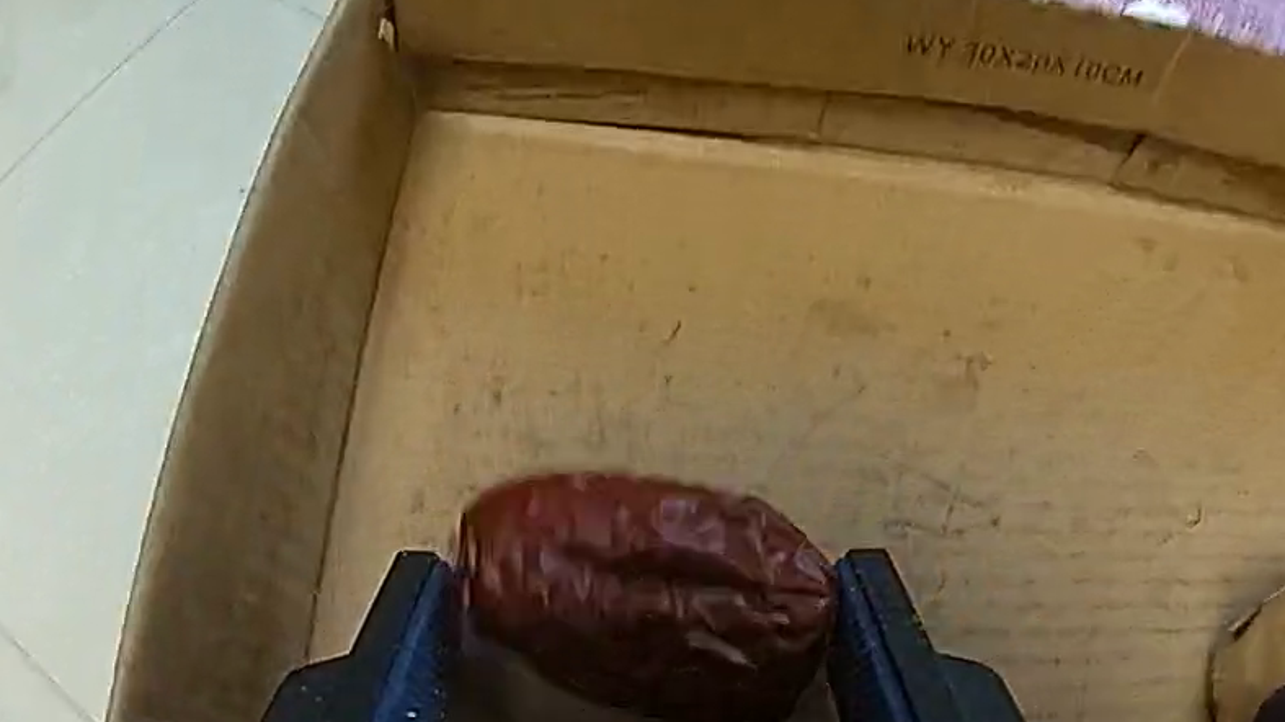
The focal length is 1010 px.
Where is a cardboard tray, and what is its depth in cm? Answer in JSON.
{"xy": [1101, 317], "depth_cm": 15.6}
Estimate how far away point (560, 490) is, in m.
0.11
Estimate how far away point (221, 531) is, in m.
0.11
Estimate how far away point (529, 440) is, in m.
0.14
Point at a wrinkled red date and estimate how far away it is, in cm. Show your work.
Position in the image: (657, 598)
Edge pixels: (460, 561), (827, 629)
Apparent span = sqrt((827 - 460)^2 + (629 - 561)^2) = 373 px
Physical span ≈ 4.2 cm
Distance from the camera = focal length * physical span / apparent span = 1010 * 4.2 / 373 = 11.4 cm
